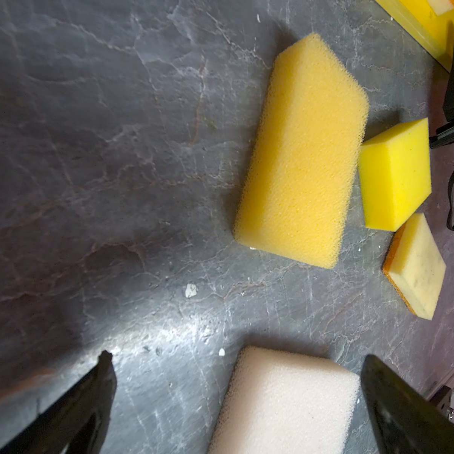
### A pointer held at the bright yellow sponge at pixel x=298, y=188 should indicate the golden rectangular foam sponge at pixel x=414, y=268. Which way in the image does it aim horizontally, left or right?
right

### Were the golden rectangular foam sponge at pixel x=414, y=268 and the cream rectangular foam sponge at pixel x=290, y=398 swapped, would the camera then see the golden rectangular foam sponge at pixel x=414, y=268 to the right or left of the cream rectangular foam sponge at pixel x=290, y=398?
left

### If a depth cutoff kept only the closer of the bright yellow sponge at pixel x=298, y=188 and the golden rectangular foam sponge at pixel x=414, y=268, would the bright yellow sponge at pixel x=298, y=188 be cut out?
no

